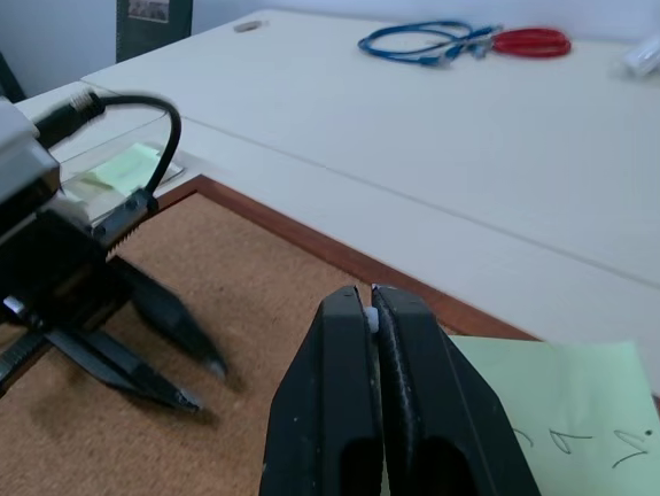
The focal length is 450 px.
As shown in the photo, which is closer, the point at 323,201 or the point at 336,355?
the point at 336,355

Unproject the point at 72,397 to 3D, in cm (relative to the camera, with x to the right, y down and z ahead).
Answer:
(-12.3, 7.1, 20.9)

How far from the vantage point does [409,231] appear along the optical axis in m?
0.312

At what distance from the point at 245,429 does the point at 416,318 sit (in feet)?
0.455

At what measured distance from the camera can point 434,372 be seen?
0.067 meters

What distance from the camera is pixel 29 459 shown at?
0.616ft

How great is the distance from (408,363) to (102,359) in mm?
178

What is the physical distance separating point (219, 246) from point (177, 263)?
0.029m

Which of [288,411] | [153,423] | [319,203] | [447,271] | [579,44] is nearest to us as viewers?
[288,411]

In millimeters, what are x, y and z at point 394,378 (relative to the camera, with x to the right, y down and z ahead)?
(10, 20, 70)

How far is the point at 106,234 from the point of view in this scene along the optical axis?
0.668 feet

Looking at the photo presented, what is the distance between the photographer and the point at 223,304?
249 mm

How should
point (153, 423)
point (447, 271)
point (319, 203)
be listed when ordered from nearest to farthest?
point (153, 423) < point (447, 271) < point (319, 203)

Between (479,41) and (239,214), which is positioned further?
(479,41)

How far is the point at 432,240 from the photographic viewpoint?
0.992ft

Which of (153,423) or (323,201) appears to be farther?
(323,201)

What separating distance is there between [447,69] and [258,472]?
0.493 m

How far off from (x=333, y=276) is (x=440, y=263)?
0.235 ft

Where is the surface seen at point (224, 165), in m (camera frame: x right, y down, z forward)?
(-0.098, -0.075, 0.417)

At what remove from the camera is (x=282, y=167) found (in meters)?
0.402

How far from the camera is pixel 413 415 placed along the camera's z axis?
0.201 feet

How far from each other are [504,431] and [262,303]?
0.196 m

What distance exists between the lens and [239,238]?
29.7 cm
